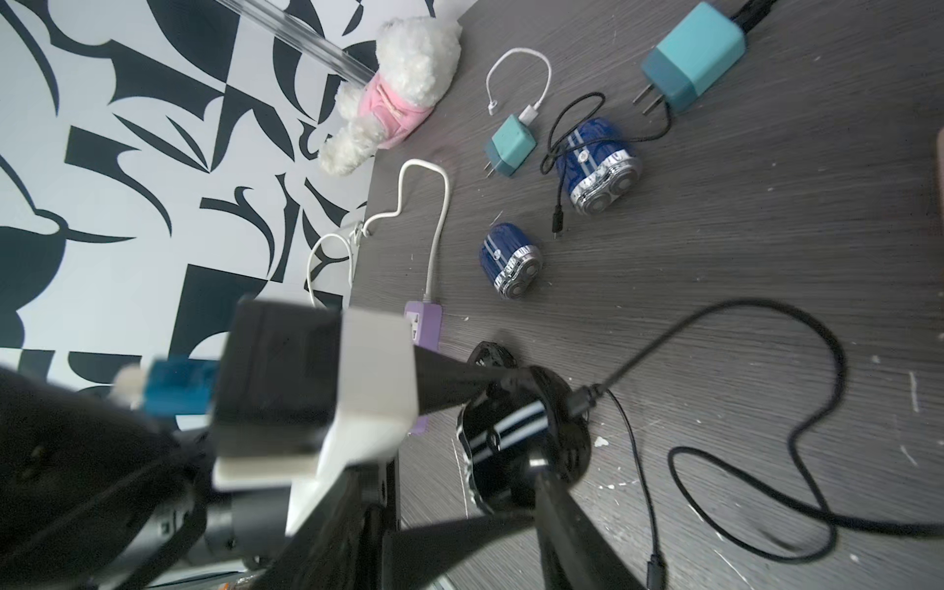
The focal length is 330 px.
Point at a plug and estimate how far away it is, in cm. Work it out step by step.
Position in the image: (703, 45)
Endpoints: (662, 40), (709, 87)
Size in pixels = √((709 − 662)² + (87 − 40)²) = 66 px
True size ≈ 4.4 cm
Depth = focal length × true size ÷ size in pixels = 330 × 4.4 ÷ 66 = 22.0 cm
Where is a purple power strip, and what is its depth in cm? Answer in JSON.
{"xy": [424, 314], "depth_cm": 43.0}
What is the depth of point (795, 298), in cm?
18.3
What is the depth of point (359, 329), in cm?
8.8
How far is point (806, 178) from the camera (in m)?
0.19
